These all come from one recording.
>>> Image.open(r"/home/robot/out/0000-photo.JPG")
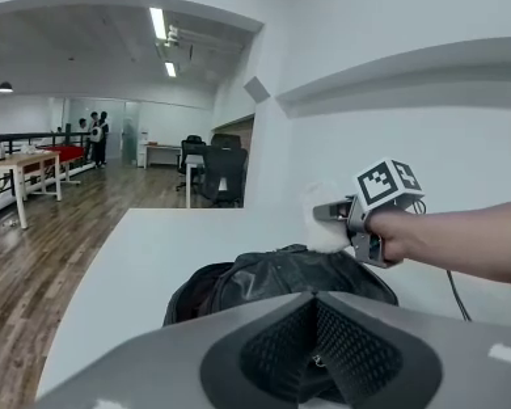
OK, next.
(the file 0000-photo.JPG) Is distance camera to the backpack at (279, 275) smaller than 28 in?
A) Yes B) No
A

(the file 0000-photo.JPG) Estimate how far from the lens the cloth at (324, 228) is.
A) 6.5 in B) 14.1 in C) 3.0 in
B

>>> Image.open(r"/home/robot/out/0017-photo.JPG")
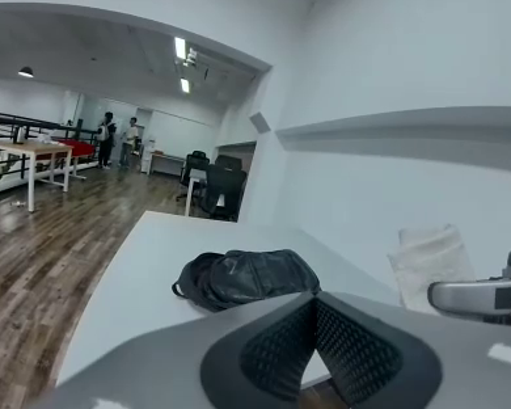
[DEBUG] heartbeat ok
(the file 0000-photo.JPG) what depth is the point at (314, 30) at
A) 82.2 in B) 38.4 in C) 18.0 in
B

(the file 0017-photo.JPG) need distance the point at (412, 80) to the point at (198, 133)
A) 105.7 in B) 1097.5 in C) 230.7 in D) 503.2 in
C

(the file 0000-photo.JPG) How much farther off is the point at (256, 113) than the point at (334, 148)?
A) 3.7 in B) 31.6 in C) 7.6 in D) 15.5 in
B

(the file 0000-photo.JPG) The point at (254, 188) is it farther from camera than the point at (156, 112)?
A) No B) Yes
A

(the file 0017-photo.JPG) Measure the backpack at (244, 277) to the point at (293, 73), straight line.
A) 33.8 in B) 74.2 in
B

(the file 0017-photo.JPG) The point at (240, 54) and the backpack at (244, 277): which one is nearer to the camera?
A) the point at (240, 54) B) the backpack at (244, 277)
B

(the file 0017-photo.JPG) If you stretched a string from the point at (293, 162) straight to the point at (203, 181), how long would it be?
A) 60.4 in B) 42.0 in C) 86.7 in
A

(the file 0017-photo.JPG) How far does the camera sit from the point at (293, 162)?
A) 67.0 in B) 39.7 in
A

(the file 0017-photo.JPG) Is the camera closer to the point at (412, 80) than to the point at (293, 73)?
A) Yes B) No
A

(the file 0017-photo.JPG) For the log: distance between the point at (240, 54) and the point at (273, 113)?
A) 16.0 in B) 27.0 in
B

